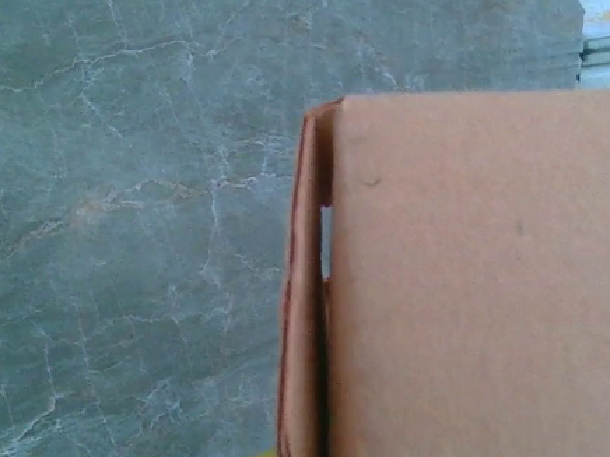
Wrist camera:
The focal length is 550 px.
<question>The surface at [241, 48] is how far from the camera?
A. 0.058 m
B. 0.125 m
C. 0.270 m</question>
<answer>C</answer>
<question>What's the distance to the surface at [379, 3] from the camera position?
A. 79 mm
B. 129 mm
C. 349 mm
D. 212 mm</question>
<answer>C</answer>
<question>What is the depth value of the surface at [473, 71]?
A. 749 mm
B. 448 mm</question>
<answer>B</answer>
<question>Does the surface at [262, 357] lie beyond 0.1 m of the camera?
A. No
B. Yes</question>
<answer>B</answer>
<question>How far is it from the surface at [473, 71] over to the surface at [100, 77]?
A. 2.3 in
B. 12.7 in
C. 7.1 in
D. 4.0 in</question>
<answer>B</answer>
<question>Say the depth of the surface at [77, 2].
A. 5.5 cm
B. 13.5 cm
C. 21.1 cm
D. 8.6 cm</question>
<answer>C</answer>
